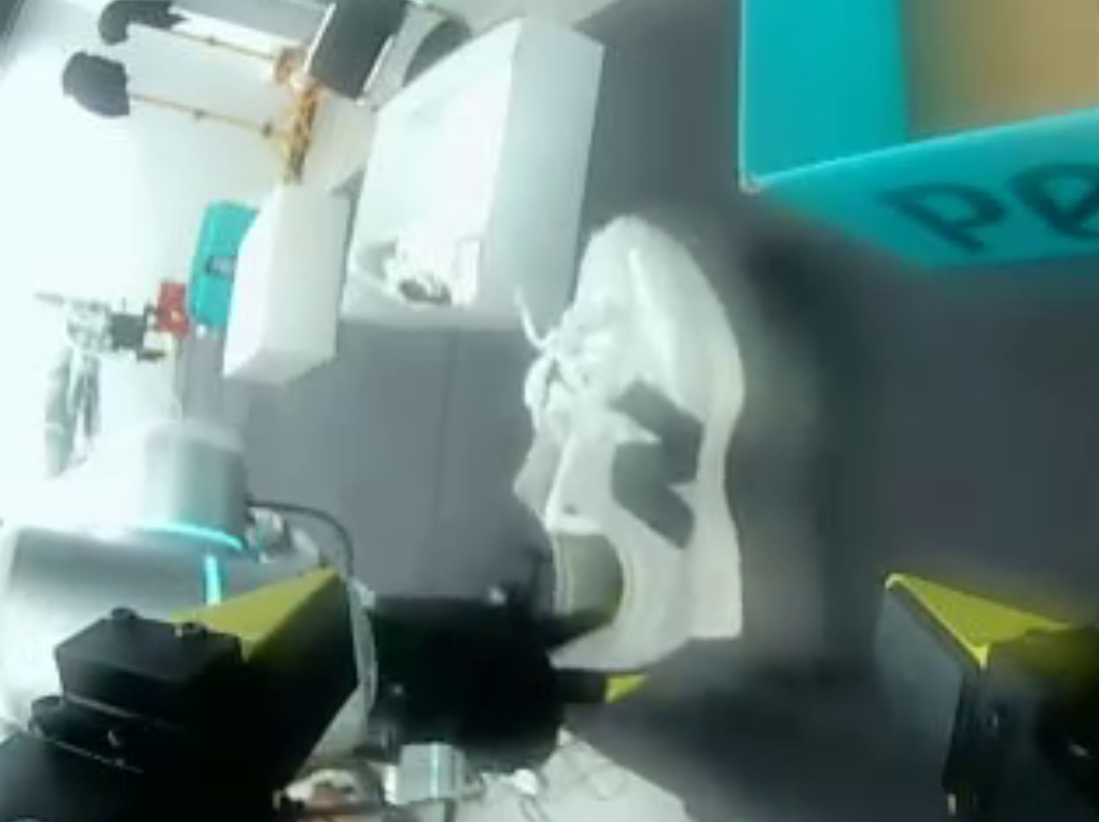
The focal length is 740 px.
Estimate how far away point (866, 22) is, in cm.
40.1
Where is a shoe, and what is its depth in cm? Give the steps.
Position in the image: (635, 390)
Endpoints: (626, 670), (633, 219)
Apparent size = sqrt((633 - 626)^2 + (670 - 219)^2) = 451 px
Real size ≈ 28.3 cm
Distance = focal length * real size / apparent size = 740 * 28.3 / 451 = 46.4 cm
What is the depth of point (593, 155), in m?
0.690
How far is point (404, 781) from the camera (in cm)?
183.6
